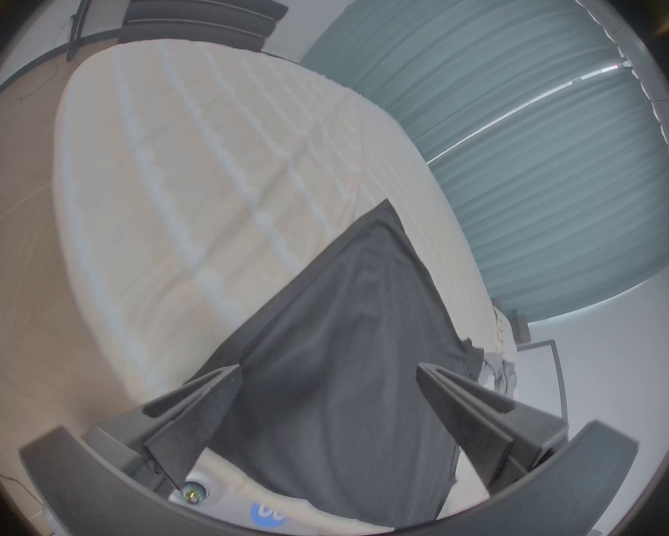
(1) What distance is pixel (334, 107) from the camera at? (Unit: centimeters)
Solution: 41.2 cm.
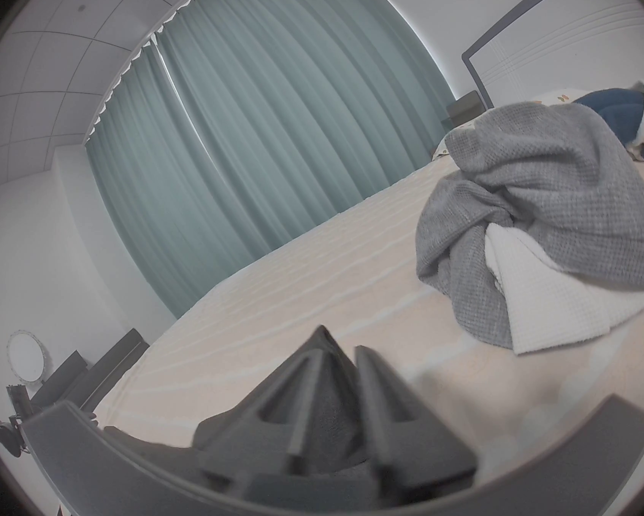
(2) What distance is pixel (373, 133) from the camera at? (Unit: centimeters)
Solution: 110.4 cm.
